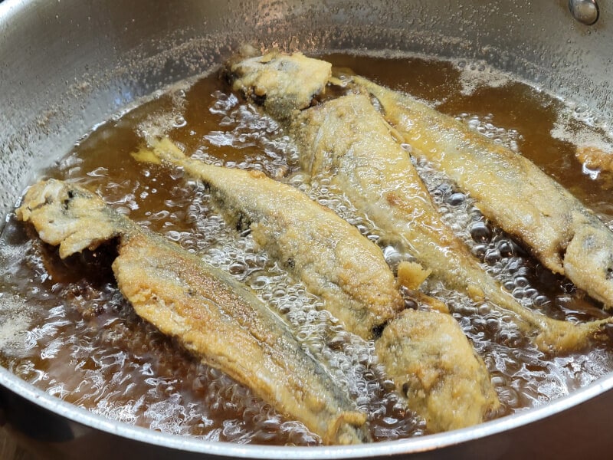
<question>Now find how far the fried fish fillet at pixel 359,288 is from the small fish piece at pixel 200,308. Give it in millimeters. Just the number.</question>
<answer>64</answer>
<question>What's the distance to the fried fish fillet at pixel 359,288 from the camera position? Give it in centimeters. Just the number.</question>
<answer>37.2</answer>
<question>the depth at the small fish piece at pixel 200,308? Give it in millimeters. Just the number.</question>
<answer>364</answer>
